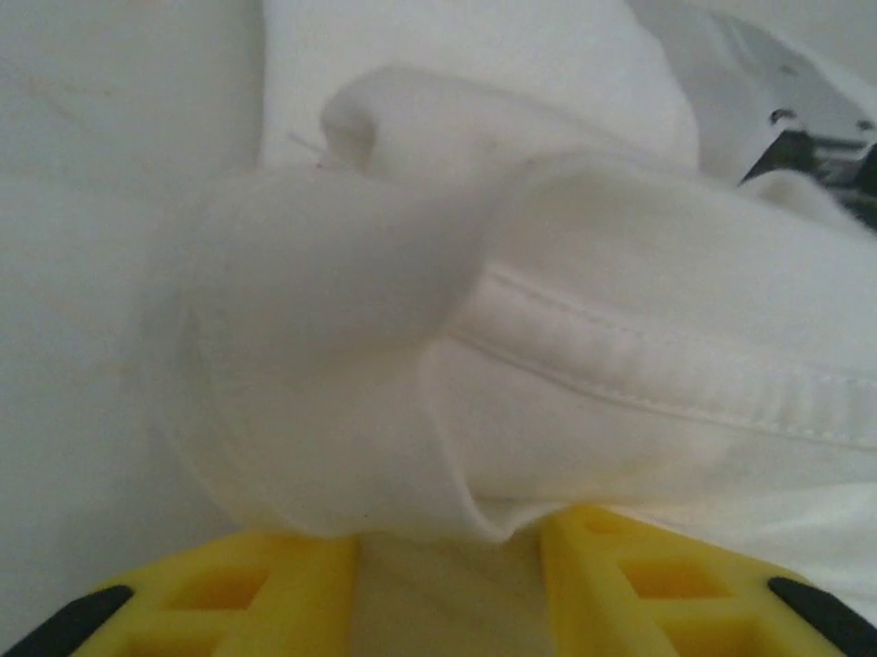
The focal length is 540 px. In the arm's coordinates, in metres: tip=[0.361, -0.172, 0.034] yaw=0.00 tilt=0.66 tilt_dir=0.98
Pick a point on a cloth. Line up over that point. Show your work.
Cloth: pixel (548, 315)
Going straight down, the gripper lands at: (448, 528)
Error right in the image ≈ 0.005 m
Error up in the image ≈ 0.035 m
Image right, in the arm's axes = (cos(yaw), sin(yaw)) = (cos(0.00), sin(0.00)) = (1.000, 0.000)
Image up, in the arm's axes = (-sin(yaw), cos(yaw)) = (0.000, 1.000)
Move = error right × image right + error up × image up = 0.005 × (1.000, 0.000) + 0.035 × (0.000, 1.000) = (0.005, 0.035) m
New position = tip + move = (0.361, -0.172) + (0.005, 0.035) = (0.366, -0.137) m
Distance to move = √(0.005² + 0.035²) = 0.035 m
Lined up before the move (within 0.02 m)? 0.035 ≥ 0.02, so no
